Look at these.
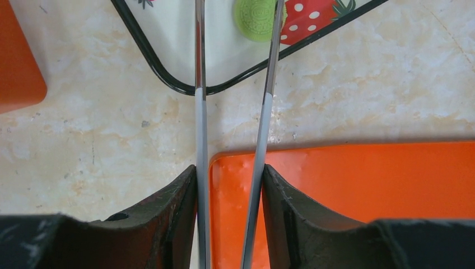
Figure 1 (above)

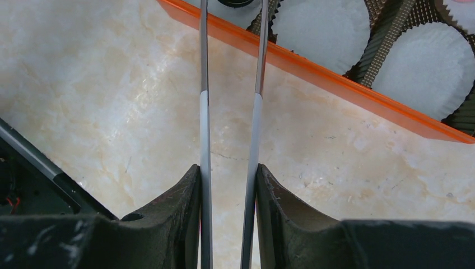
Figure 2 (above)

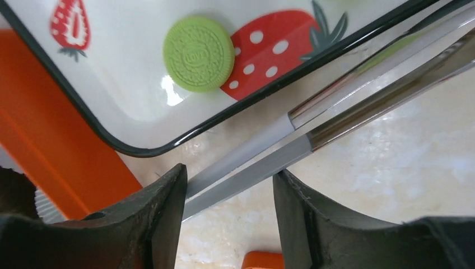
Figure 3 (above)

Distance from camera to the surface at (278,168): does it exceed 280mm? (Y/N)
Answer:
N
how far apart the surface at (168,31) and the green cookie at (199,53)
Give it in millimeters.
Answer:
About 22mm
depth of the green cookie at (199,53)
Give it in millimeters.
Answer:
About 148mm
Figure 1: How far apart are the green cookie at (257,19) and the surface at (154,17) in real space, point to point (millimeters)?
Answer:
About 86mm
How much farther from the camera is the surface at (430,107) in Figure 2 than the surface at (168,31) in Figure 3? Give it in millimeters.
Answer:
94mm
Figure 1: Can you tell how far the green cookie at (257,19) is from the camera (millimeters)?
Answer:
About 202mm
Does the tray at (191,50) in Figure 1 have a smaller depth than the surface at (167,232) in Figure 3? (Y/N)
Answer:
N
